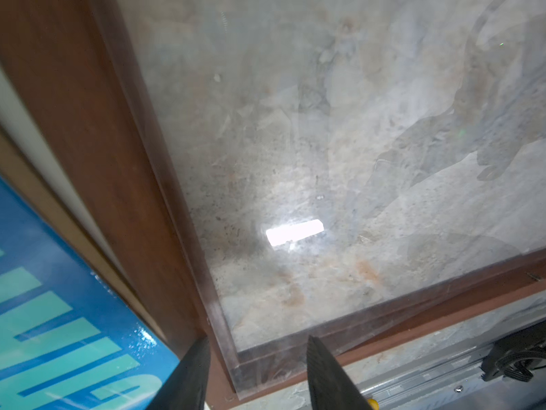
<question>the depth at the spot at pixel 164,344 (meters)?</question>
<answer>~0.101 m.</answer>
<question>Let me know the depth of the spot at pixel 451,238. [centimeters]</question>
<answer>~13.6 cm.</answer>
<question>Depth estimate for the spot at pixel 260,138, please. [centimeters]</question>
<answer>~7.5 cm.</answer>
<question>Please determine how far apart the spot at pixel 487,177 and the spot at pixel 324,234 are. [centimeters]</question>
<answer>~8.8 cm.</answer>
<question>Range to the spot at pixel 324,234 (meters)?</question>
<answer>~0.103 m.</answer>
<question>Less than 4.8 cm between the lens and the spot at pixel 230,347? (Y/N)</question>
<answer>N.</answer>
